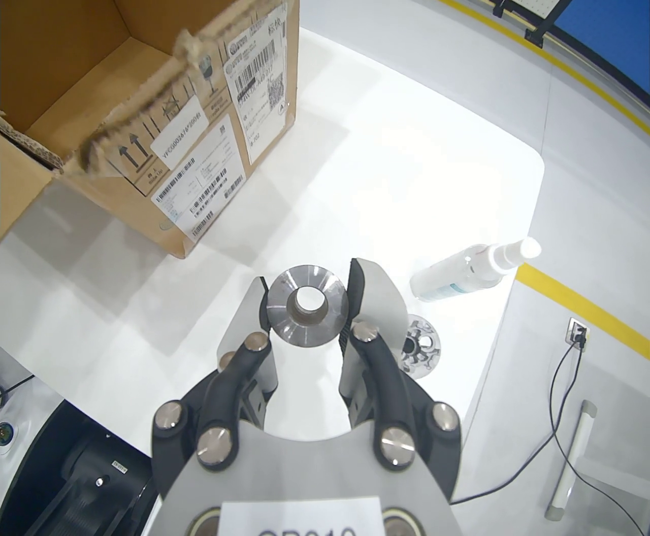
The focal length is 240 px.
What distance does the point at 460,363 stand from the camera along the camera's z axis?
0.903 feet

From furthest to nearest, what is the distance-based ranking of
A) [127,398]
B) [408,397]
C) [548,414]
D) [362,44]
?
[362,44] → [548,414] → [127,398] → [408,397]

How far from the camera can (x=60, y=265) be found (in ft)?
0.866

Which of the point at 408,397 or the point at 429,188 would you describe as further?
the point at 429,188

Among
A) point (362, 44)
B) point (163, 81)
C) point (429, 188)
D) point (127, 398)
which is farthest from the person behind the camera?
point (362, 44)

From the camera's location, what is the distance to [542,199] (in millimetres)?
1121

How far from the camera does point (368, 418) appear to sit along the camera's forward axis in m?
0.069

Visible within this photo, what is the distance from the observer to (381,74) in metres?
0.360

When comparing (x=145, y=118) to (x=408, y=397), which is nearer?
(x=408, y=397)

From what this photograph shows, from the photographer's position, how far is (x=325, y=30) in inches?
50.79

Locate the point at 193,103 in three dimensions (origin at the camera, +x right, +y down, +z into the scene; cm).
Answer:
(-8.6, -11.7, 16.4)

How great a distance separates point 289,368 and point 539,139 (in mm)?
1819

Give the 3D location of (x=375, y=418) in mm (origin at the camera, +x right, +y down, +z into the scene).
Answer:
(15, 39, 64)

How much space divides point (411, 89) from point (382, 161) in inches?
5.97

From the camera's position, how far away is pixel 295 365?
0.263m

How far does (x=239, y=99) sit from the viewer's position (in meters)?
0.203

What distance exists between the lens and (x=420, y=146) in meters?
0.334

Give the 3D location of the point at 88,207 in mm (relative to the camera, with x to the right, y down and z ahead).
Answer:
(-273, -76, 280)

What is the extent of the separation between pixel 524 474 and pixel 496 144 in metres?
1.132

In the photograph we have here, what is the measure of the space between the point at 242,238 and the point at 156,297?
0.367 feet

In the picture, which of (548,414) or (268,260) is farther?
(548,414)

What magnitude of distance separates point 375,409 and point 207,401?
0.046 meters

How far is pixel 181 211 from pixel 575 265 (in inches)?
61.57
